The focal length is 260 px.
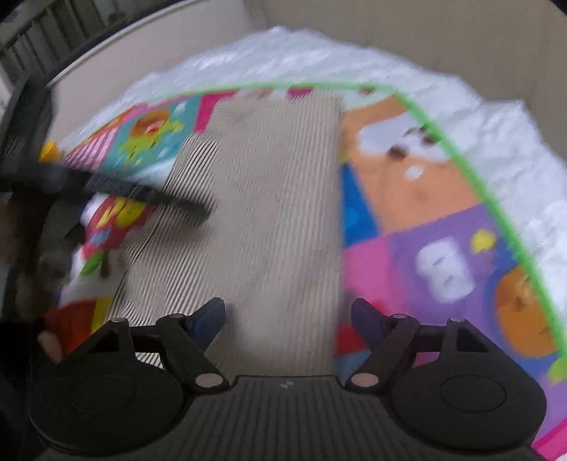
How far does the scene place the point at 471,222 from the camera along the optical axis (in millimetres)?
189

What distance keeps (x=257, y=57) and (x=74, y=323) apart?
0.633 meters

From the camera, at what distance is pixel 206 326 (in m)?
0.104

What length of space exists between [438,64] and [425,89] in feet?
0.289

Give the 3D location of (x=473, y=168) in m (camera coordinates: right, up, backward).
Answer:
(0.198, 0.076, -0.221)

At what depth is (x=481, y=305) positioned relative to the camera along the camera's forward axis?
151 millimetres

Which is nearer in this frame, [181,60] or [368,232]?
[368,232]

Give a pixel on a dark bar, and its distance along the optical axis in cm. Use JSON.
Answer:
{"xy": [141, 195], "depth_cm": 14.5}

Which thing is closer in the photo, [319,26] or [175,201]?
[175,201]

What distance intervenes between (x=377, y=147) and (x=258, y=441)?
285mm

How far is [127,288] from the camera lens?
20.9 centimetres

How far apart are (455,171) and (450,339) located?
0.222 meters

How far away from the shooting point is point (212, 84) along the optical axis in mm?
465

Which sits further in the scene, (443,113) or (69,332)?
(443,113)

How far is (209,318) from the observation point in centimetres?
10.8

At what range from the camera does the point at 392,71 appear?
1.221 feet

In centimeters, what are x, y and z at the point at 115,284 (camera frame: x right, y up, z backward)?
(-17.5, -4.4, -22.5)

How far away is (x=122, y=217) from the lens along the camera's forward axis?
11.05 inches
